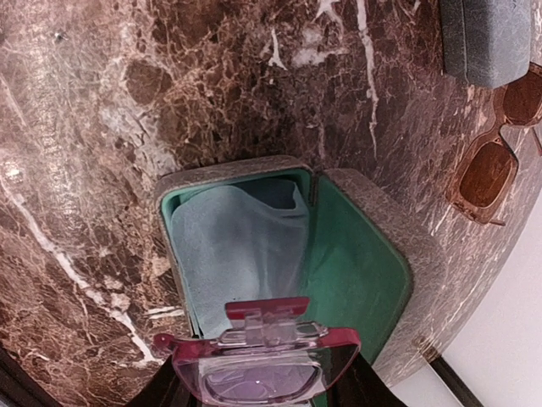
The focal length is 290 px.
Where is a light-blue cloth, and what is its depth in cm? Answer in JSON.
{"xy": [240, 235], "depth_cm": 12.4}
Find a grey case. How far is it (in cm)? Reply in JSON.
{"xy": [486, 33], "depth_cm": 9.9}
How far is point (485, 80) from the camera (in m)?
0.12
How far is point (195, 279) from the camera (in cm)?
12.7
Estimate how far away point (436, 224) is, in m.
0.22
